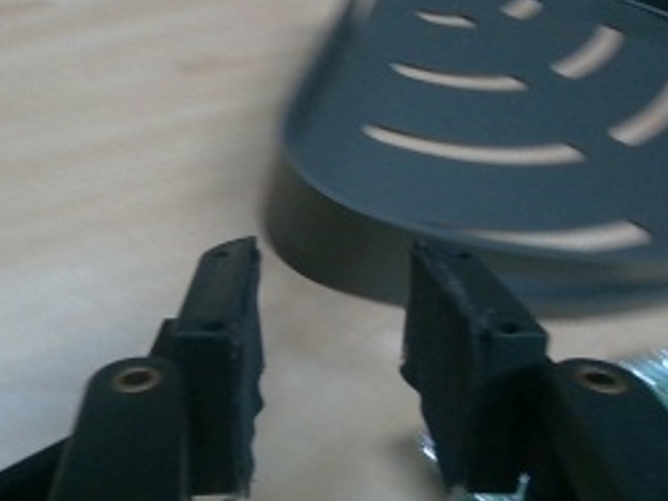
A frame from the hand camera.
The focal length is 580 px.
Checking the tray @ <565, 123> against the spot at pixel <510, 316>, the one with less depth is the spot at pixel <510, 316>.
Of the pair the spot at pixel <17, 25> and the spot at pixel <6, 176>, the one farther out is the spot at pixel <17, 25>.
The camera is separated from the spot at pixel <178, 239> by 17.9 cm.
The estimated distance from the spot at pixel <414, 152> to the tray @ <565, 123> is 7.2 cm.
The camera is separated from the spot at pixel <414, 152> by 22.1 cm.
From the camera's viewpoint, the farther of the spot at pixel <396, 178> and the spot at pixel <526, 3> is the spot at pixel <526, 3>.
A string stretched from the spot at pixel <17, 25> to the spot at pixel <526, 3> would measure 23.0 cm.
